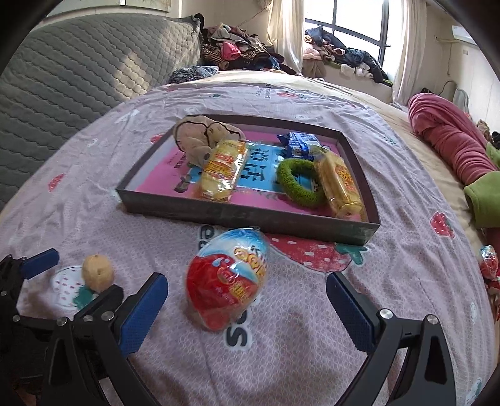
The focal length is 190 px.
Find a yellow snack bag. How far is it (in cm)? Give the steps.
Position in the image: (221, 172)
Edges: (206, 162), (239, 176)
Size in pixels = √((239 − 206)² + (176 − 162)²) = 36 px
Physical size ≈ 4.0 cm
Distance = focal length × physical size ÷ size in pixels = 190 × 4.0 ÷ 36 = 21.1 cm
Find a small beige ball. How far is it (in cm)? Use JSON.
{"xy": [97, 272], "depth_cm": 12.6}
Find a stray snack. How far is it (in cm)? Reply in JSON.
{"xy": [337, 182], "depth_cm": 17.9}
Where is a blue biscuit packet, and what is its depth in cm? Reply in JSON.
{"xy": [296, 143], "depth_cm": 26.7}
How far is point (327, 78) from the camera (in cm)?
188.6
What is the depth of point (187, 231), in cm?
19.3
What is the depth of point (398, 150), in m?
0.354
